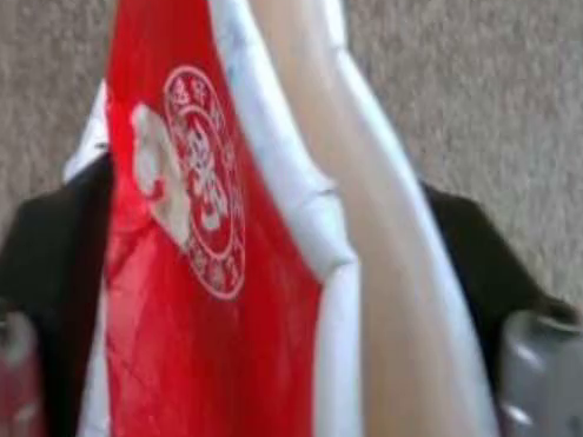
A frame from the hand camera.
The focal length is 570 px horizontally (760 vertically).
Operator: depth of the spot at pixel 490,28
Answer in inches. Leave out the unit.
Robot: 11
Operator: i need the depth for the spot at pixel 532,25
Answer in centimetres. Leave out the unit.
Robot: 29
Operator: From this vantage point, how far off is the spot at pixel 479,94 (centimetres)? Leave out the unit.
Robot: 26
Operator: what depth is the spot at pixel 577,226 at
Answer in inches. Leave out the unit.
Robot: 10
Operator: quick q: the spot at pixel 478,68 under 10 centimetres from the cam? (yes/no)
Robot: no
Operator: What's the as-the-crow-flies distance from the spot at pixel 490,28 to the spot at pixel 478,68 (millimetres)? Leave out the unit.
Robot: 22
